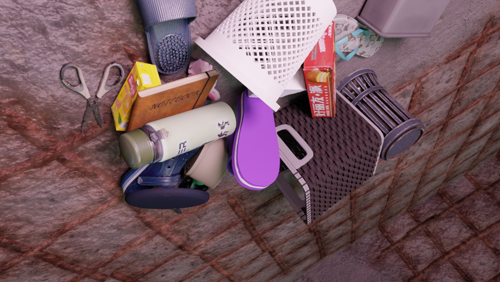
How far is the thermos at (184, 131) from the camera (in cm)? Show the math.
Edges: (121, 154), (234, 112)
Actual size across the view ≈ 23.1 cm
Size in the image = √((234 − 121)² + (154 − 112)²) = 121 px
Focal length ≈ 360 px
Distance from the camera = focal length × actual size / size in the image = 360 × 23.1 / 121 = 68.7 cm
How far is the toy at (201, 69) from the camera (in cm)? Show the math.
Edges: (189, 64), (220, 97)
Actual size across the view ≈ 9.3 cm
Size in the image = √((220 − 189)² + (97 − 64)²) = 45 px
Distance from the camera = focal length × actual size / size in the image = 360 × 9.3 / 45 = 74.4 cm
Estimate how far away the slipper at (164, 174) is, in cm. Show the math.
Edges: (122, 176), (195, 152)
Actual size across the view ≈ 17.6 cm
Size in the image = √((195 − 122)² + (176 − 152)²) = 77 px
Distance from the camera = focal length × actual size / size in the image = 360 × 17.6 / 77 = 82.3 cm
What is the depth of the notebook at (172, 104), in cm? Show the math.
Edges: (127, 131), (218, 72)
Actual size across the view ≈ 21.7 cm
Size in the image = √((218 − 127)² + (131 − 72)²) = 108 px
Distance from the camera = focal length × actual size / size in the image = 360 × 21.7 / 108 = 72.3 cm
